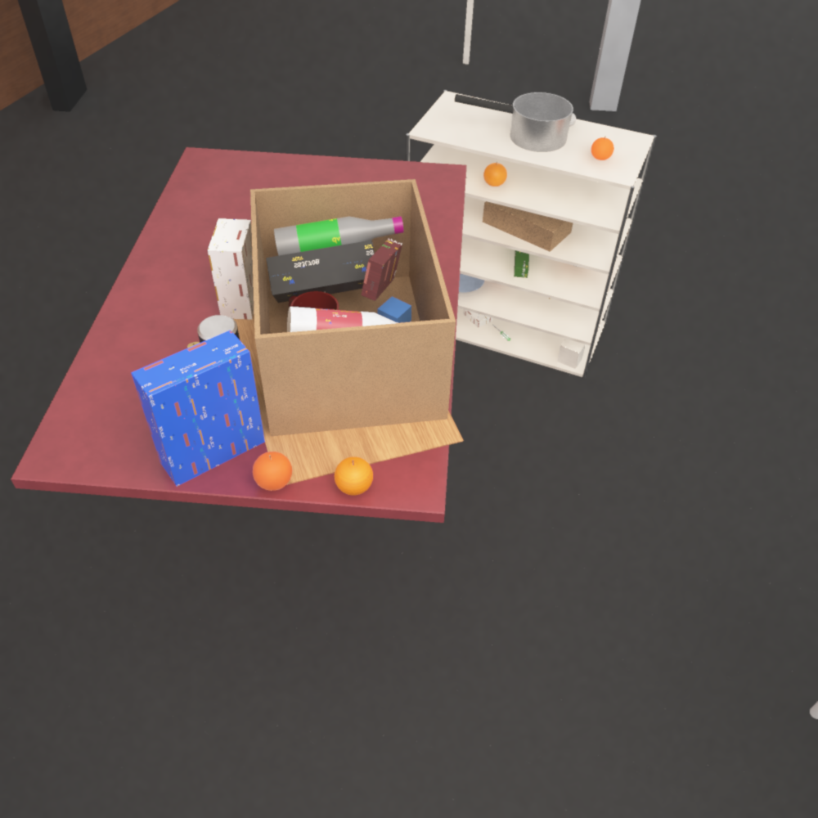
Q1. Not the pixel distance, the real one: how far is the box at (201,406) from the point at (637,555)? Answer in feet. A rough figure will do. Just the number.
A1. 5

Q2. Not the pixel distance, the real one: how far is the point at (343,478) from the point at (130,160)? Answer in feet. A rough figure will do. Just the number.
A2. 9

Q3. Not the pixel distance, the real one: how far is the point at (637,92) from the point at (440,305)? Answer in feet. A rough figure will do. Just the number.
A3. 11

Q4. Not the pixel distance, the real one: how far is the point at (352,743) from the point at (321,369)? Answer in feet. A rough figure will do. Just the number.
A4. 3

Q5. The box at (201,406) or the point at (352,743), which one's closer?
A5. box at (201,406)

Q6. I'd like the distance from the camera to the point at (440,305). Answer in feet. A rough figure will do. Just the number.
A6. 4

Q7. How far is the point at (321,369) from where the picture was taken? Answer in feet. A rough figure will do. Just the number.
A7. 4

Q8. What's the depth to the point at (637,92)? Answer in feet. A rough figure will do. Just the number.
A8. 14

